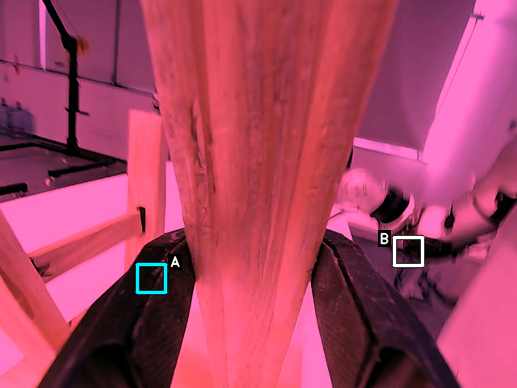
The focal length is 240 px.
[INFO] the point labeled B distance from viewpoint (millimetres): 404
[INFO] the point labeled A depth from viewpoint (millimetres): 63
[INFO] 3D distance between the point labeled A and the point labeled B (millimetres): 440
